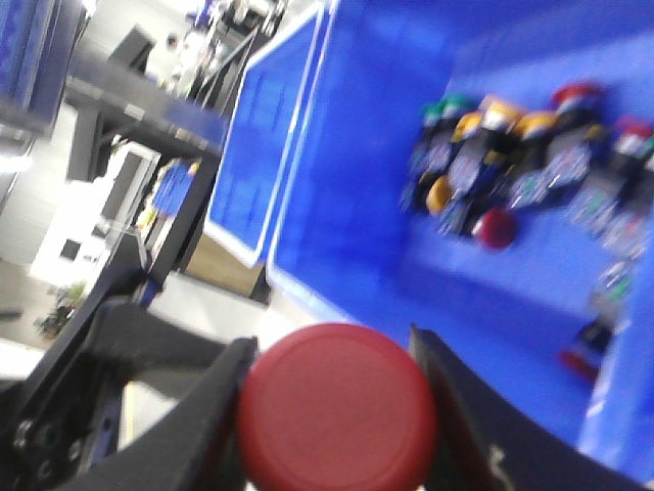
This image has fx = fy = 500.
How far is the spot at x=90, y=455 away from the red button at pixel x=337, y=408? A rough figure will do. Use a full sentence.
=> In the real scene, the spot at x=90, y=455 and the red button at pixel x=337, y=408 are separated by 5 inches, point to point.
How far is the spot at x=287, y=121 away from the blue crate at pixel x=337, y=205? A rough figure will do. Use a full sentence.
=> In the real scene, the spot at x=287, y=121 and the blue crate at pixel x=337, y=205 are separated by 19 inches, point to point.
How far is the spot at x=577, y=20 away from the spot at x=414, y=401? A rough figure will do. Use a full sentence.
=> In the real scene, the spot at x=577, y=20 and the spot at x=414, y=401 are separated by 18 inches, point to point.
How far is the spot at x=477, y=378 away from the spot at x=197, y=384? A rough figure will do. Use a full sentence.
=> In the real scene, the spot at x=477, y=378 and the spot at x=197, y=384 are separated by 2 inches, point to point.
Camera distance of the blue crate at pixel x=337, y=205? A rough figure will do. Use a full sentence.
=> The camera depth at the blue crate at pixel x=337, y=205 is 22 inches.
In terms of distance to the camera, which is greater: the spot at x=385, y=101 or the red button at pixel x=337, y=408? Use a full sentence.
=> Of the spot at x=385, y=101 and the red button at pixel x=337, y=408, the more distant from the viewpoint is the spot at x=385, y=101.
